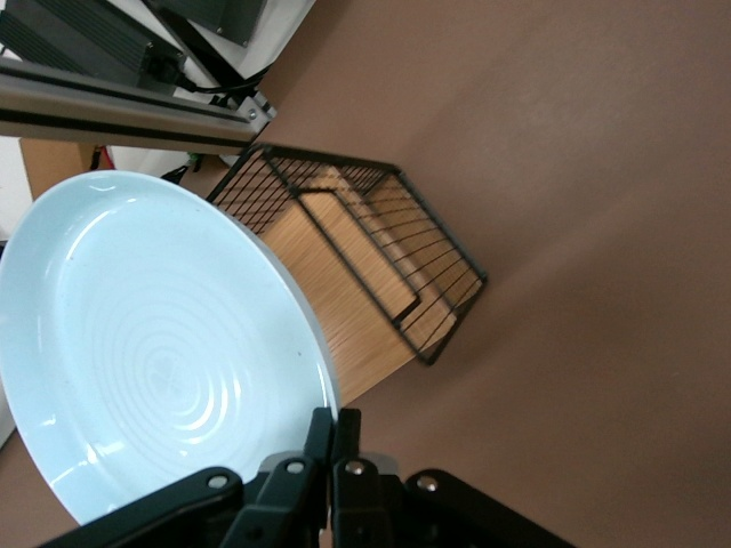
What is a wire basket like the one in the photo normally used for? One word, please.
Storage
how far away is the spot at 635,402 from the plate located at 150,354
Answer in millimeters. Roughly is fine.
439 mm.
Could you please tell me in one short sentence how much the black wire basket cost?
I'm sorry, but the photo doesn't show what the basket cost.
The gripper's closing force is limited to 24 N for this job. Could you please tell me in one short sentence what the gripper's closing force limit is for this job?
The closing force limit is 24 N.
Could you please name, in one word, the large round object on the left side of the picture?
Plate
